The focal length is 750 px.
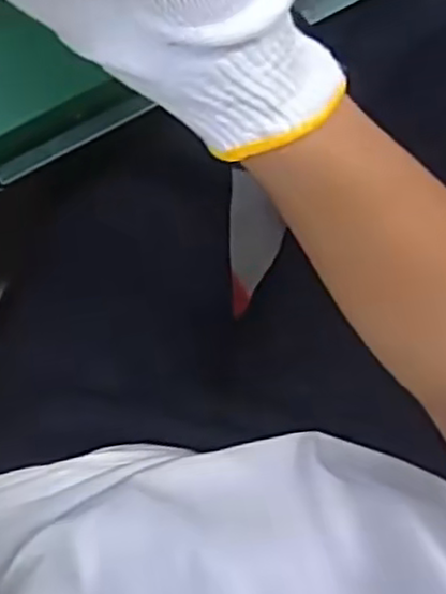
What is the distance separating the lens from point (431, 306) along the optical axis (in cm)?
38.3

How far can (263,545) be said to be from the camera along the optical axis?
0.420m

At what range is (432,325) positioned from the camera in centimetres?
39.1

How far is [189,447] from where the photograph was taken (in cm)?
52.5

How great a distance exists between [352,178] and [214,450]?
24.8cm

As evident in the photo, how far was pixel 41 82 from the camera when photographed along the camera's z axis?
355 mm

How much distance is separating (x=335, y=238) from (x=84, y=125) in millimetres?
160

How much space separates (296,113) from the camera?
0.295 m

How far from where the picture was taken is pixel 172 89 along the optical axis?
27.5 centimetres

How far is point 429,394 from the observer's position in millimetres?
426

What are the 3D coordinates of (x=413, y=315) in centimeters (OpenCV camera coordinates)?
(9.0, 0.6, 39.0)

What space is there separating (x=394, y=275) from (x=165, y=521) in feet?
0.624

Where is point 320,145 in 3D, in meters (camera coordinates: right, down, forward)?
(0.040, -0.064, 0.316)

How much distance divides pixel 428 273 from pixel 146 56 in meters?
0.175

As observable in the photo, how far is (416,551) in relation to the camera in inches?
15.52

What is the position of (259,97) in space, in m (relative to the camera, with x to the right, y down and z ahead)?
(0.015, -0.078, 0.288)
